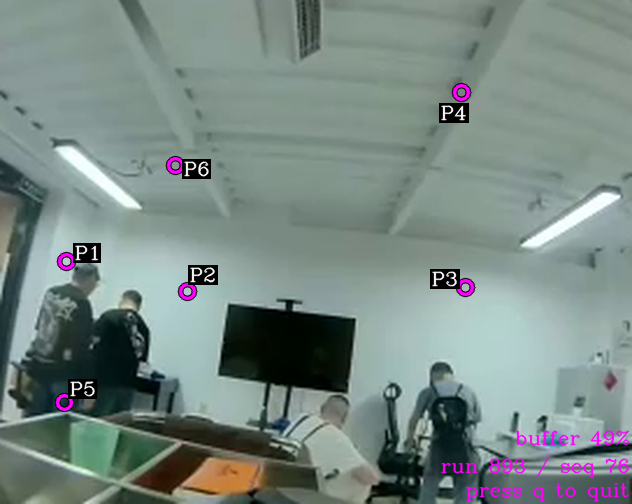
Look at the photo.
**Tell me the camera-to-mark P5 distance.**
Approximately 1.80 m.

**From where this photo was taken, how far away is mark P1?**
Somewhere near 3.07 m.

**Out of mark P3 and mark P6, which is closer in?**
Mark P6 is closest.

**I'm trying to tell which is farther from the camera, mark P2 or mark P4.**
Farther: mark P2

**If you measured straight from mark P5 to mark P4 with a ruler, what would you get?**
Approximately 3.22 m.

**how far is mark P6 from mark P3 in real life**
approx 3.27 m

